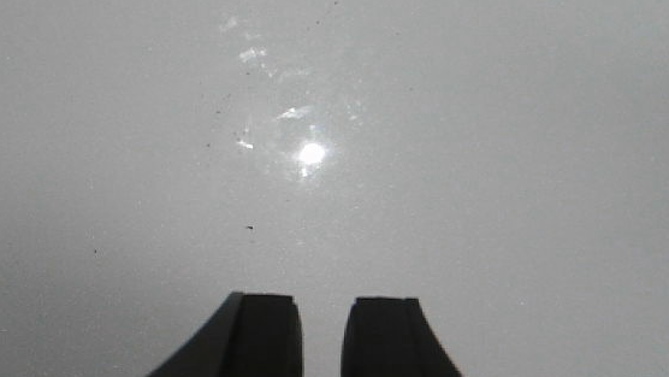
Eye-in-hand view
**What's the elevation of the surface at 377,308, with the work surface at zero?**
0.156 m

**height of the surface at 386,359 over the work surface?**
0.169 m

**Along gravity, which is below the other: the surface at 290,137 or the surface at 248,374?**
the surface at 290,137

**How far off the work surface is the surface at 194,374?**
0.178 m

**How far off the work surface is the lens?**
0.264 m

